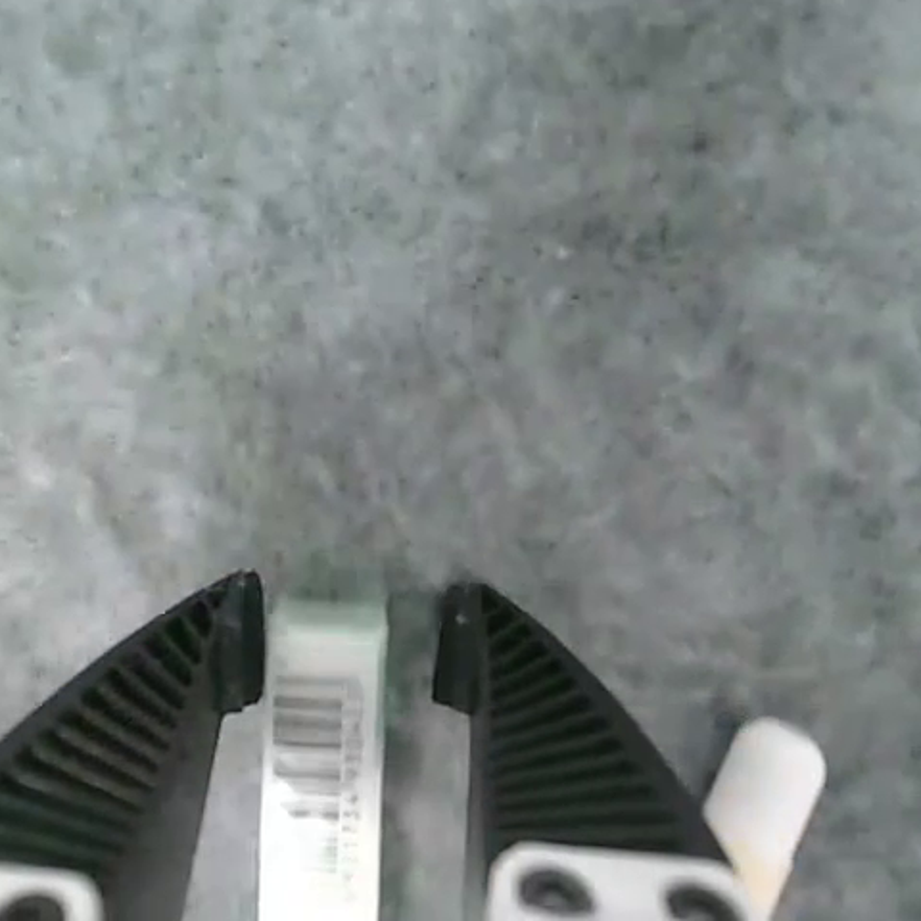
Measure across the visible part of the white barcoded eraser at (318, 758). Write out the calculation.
True span ≈ 1.6 cm
Opposite edges: (263, 757), (382, 760)
Span in pixels = √((382 − 263)² + (760 − 757)²) = 119 px
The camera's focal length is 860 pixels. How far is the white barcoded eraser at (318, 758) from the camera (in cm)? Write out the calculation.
Distance = focal length × true span ÷ span in pixels = 860 × 1.6 ÷ 119 = 11.6 cm
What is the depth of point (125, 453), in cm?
12.3
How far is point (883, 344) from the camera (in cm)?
11.3
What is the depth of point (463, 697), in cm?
10.7
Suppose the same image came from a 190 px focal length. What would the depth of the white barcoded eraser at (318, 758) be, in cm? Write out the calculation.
Distance = focal length × true span ÷ span in pixels = 190 × 1.6 ÷ 119 = 2.6 cm
